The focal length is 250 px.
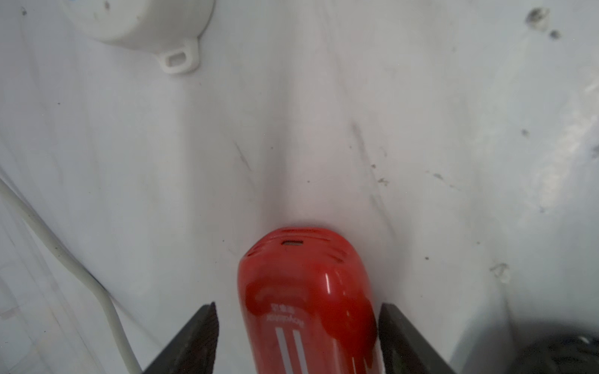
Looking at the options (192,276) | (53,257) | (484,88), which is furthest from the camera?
(53,257)

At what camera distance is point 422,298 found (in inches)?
4.14

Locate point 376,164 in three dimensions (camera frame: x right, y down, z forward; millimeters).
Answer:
(28, -8, 93)

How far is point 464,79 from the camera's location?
0.075m

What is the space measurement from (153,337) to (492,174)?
238mm

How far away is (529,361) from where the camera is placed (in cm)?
9.2

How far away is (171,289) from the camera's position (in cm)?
16.7

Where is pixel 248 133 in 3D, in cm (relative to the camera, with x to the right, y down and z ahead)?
(-2.2, -2.2, 10.7)

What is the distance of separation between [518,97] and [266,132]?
8.3 centimetres

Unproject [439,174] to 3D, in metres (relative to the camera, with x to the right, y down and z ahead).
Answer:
(0.048, -0.004, 0.086)

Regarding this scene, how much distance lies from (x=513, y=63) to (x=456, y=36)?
17 mm

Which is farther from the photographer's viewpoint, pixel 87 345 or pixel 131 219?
pixel 87 345

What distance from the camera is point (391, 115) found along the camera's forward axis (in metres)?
0.085

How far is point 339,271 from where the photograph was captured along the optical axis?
8.8 cm

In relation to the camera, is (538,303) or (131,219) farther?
(131,219)

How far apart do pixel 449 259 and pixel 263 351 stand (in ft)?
0.254

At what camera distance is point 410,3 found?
0.073 m

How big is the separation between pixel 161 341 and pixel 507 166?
23.6 centimetres

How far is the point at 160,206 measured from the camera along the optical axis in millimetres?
144

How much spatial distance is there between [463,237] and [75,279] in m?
0.279

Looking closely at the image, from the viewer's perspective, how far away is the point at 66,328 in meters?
0.256

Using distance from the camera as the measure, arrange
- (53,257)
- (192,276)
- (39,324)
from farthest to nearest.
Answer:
(39,324) > (53,257) > (192,276)
